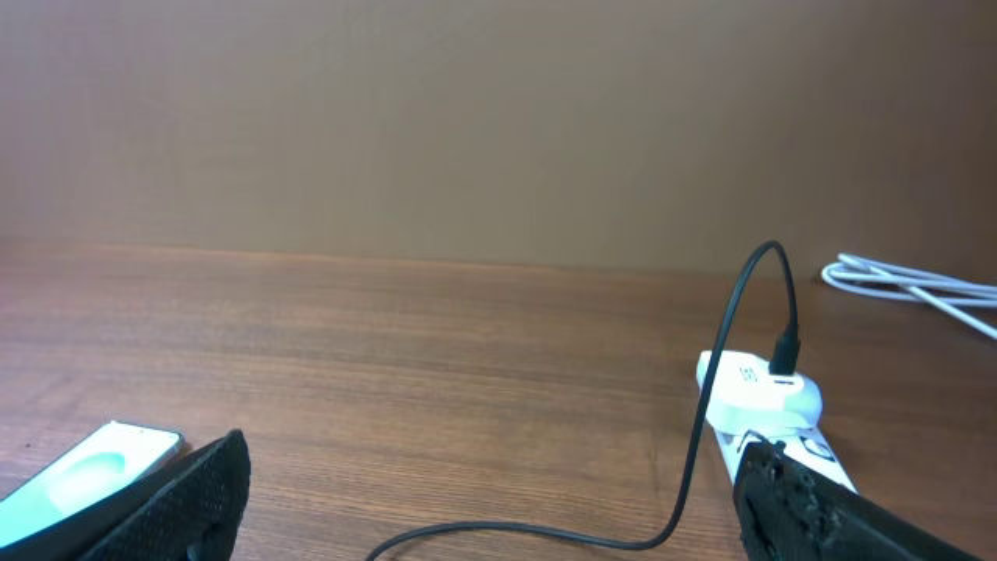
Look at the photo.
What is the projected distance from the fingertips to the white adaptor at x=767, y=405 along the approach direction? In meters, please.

Something like 0.185 meters.

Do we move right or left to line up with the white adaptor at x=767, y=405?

From what I can see, right.

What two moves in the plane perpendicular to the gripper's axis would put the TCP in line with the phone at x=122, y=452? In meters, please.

Move the gripper 0.252 meters left and 0.176 meters down.

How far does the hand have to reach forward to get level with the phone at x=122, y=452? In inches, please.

7.3 inches ahead.

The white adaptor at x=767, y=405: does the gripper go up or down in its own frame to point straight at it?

Move the gripper down.

